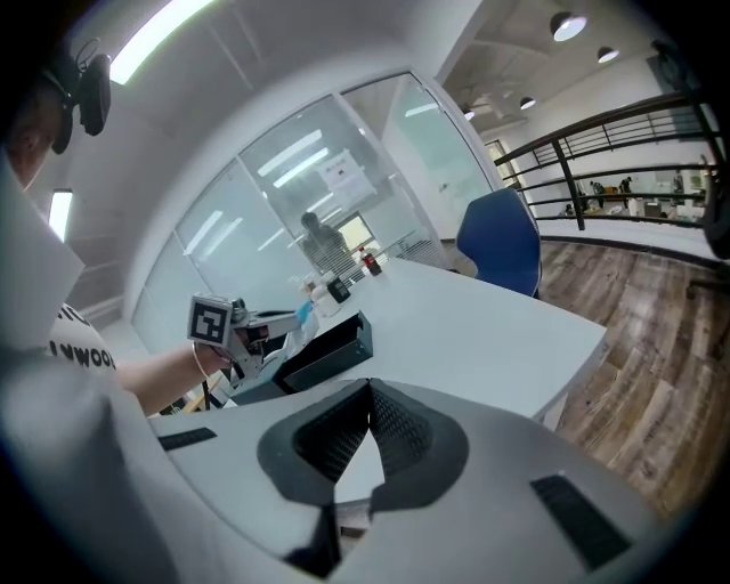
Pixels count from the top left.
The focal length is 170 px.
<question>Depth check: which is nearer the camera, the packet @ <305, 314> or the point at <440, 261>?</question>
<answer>The packet @ <305, 314></answer>
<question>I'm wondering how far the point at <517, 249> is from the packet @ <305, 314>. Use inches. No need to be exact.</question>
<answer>About 32 in</answer>
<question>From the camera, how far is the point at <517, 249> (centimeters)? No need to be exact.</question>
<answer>About 58 cm</answer>
